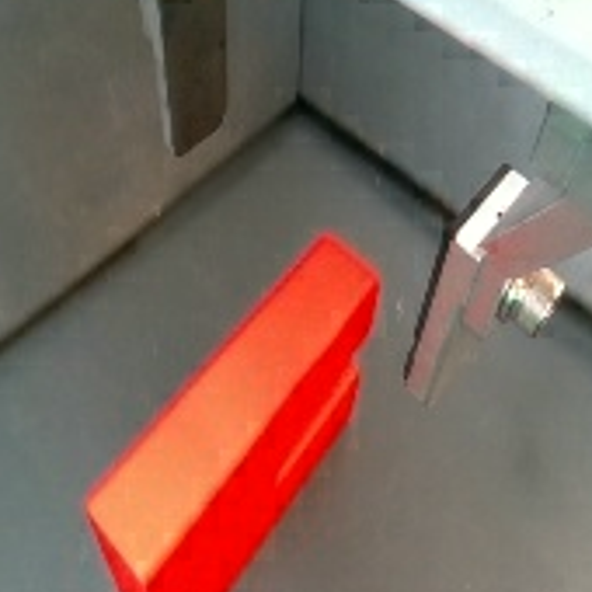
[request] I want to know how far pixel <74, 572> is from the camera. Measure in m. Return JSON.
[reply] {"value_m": 0.184}
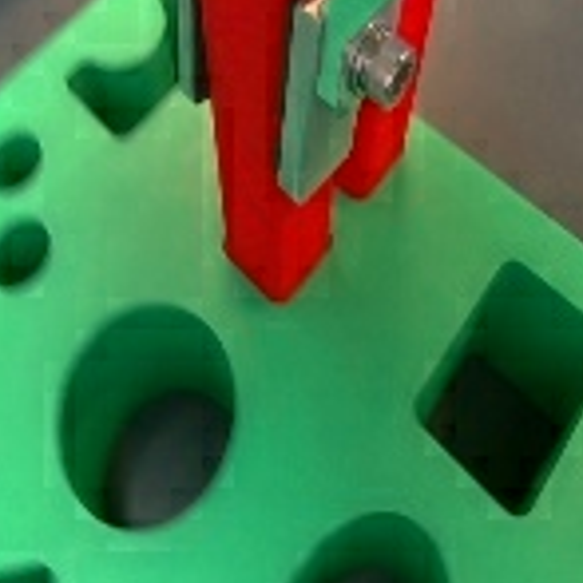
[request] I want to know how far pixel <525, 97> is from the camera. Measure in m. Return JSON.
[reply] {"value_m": 0.288}
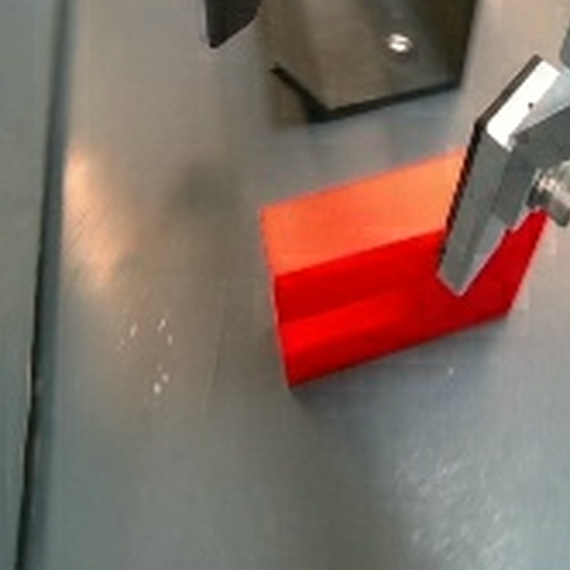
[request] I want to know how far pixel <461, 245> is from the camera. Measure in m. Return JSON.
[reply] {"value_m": 0.127}
